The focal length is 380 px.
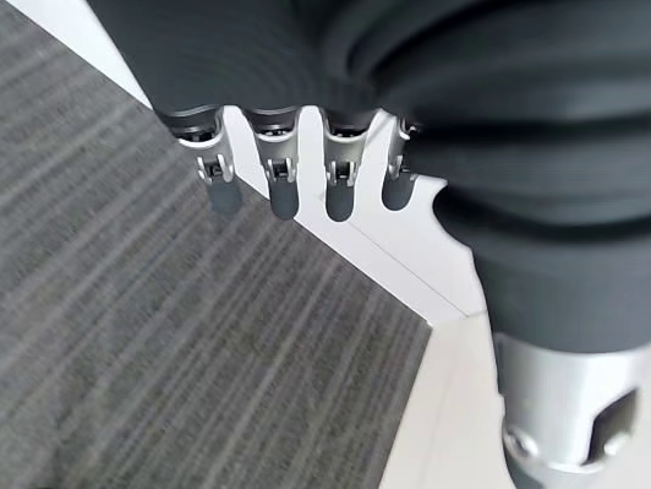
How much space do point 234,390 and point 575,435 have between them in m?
0.58

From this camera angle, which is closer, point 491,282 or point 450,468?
point 491,282

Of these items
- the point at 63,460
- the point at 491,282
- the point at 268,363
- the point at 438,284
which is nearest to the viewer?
the point at 491,282

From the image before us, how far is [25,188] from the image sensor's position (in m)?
0.56

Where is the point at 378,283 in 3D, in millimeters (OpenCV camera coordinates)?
(108, 81, 775)

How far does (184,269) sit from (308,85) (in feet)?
1.90

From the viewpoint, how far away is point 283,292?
26.42 inches

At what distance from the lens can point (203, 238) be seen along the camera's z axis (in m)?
0.65

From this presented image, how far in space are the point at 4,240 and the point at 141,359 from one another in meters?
0.23

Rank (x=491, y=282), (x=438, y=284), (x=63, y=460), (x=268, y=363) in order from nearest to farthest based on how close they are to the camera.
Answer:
(x=491, y=282) < (x=63, y=460) < (x=268, y=363) < (x=438, y=284)

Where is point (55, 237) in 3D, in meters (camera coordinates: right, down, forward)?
(-0.373, -0.008, 0.547)

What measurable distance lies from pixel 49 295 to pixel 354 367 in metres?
0.47

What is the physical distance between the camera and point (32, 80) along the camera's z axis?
2.025ft

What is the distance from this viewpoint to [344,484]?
585 millimetres

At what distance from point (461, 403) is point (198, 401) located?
1.312 ft

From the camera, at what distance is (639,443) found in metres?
0.34

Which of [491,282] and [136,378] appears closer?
[491,282]

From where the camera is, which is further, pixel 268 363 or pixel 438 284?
pixel 438 284

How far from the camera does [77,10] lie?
65.9 centimetres

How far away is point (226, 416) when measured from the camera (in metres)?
0.55

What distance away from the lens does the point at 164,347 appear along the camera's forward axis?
552 mm

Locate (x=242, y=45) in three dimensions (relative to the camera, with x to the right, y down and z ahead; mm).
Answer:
(-14, -34, 72)

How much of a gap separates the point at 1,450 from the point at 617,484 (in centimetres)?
65.9
